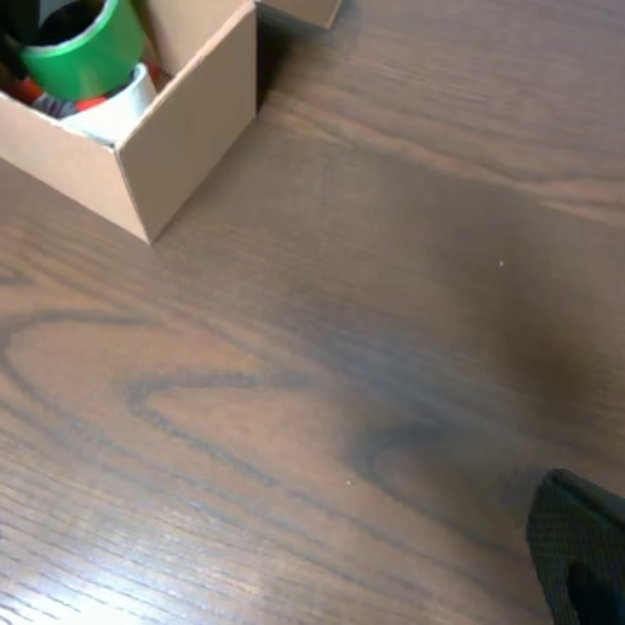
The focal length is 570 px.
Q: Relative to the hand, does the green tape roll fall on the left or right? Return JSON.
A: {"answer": "left"}
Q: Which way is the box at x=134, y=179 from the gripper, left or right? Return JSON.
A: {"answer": "left"}
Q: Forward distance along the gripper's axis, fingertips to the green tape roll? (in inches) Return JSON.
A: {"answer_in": 11.5}
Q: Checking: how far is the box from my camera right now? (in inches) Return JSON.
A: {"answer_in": 12.5}
